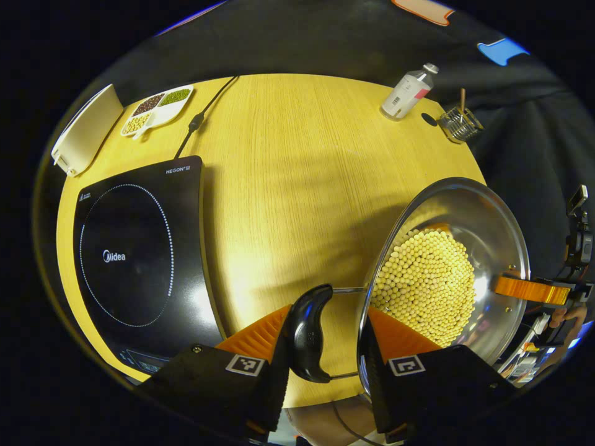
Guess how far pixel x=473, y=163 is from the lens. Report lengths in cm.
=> ~34.7 cm
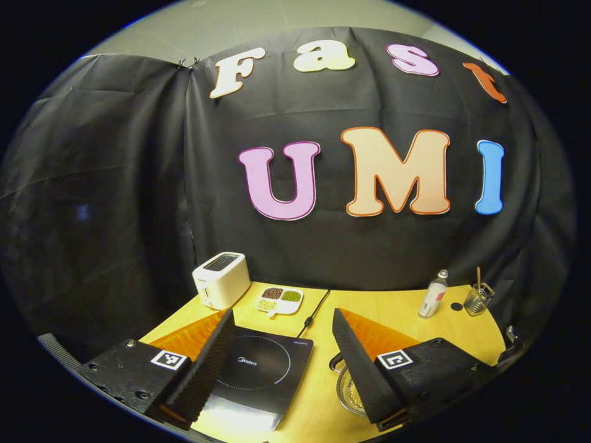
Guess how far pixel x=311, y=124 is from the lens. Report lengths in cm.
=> ~54.5 cm
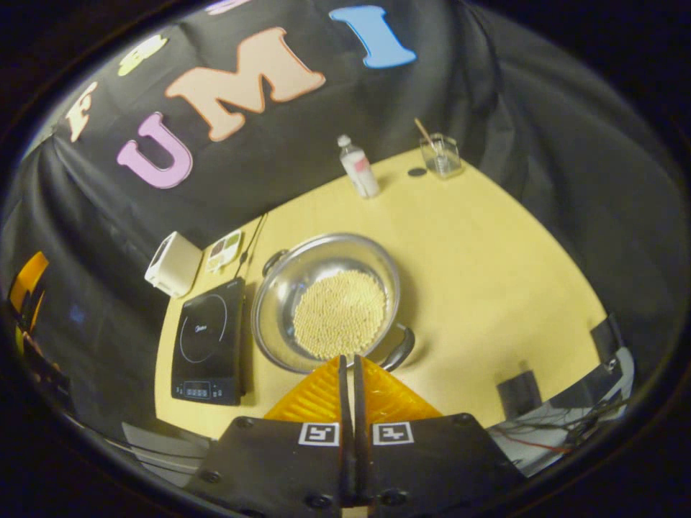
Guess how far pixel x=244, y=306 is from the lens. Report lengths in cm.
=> ~53.7 cm
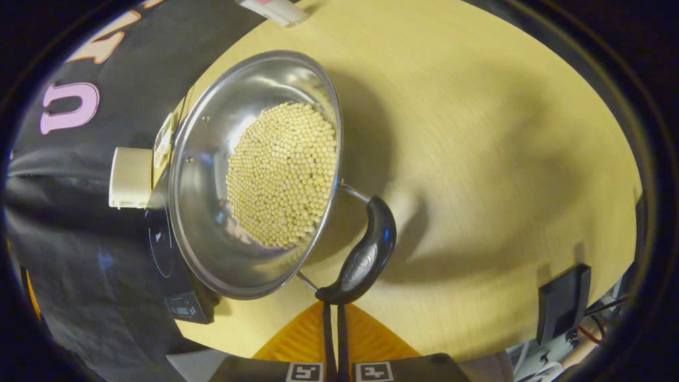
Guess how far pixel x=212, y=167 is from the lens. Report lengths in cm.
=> ~27.5 cm
